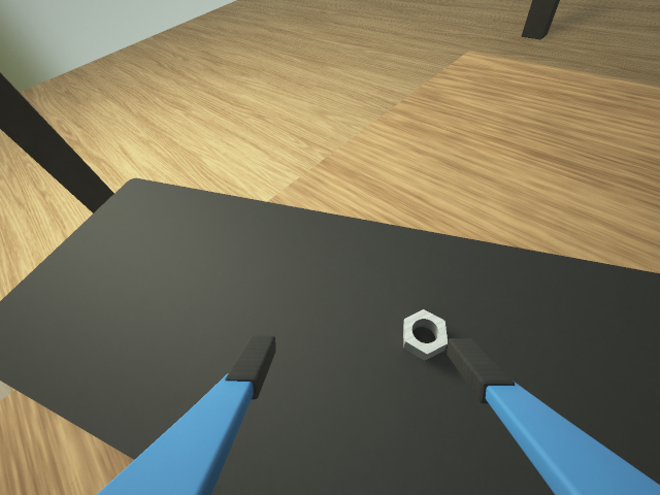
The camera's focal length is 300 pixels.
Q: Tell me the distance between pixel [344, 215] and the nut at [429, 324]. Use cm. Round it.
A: Approx. 13 cm
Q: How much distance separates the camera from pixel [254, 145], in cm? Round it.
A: Approx. 189 cm
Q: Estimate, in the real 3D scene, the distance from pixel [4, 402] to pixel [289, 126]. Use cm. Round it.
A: Approx. 197 cm
